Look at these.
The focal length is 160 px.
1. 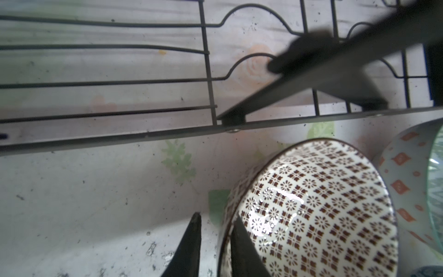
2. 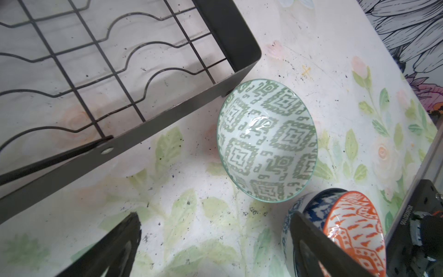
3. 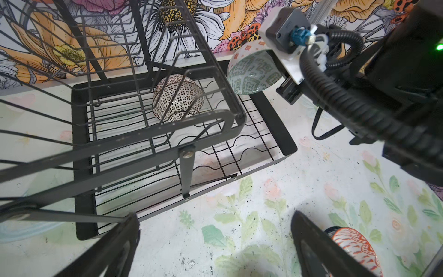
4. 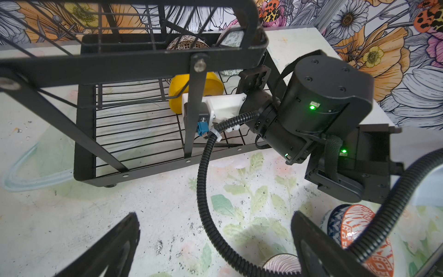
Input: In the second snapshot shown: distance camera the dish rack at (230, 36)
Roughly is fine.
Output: Roughly 17 centimeters from the viewpoint.
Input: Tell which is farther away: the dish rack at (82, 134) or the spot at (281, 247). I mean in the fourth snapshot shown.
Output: The spot at (281, 247) is the more distant one.
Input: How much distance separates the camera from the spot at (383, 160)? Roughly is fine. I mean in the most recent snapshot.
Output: It's about 15 centimeters away.
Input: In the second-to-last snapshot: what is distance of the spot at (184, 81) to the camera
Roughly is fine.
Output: About 30 centimeters from the camera.
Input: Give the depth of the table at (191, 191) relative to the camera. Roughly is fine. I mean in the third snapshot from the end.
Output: It's 18 centimeters away.
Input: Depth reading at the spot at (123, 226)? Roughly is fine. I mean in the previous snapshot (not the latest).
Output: 8 centimeters, roughly.
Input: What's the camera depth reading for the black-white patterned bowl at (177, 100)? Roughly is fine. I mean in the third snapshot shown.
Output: It's 33 centimeters away.
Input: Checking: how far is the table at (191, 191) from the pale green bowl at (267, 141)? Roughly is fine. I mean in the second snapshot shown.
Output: It comes to 11 centimeters.
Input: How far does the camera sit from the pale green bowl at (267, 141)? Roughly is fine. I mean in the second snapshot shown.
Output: Roughly 21 centimeters from the viewpoint.
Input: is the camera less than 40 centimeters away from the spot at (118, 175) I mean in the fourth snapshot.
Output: Yes
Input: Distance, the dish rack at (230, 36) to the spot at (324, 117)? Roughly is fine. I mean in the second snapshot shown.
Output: It's about 20 centimeters.
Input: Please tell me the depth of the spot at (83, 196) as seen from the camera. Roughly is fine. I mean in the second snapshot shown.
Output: Depth: 15 centimeters.
